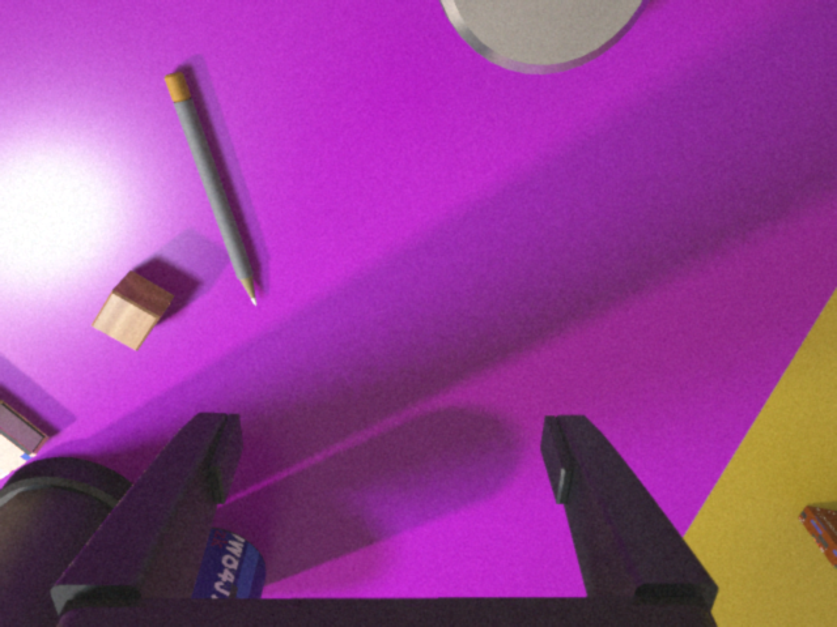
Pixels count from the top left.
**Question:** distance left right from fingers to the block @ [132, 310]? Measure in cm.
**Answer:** Maybe 12.7 cm left.

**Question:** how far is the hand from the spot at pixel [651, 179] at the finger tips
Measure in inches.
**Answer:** The fingertips are 8.6 in from the spot at pixel [651, 179].

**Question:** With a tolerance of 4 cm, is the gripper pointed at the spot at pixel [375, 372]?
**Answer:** No.

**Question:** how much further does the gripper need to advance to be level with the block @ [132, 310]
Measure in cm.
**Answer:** The block @ [132, 310] is 16.1 cm ahead.

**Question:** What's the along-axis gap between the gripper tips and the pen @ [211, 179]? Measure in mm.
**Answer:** 176 mm or so.

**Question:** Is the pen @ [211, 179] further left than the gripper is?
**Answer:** Yes.

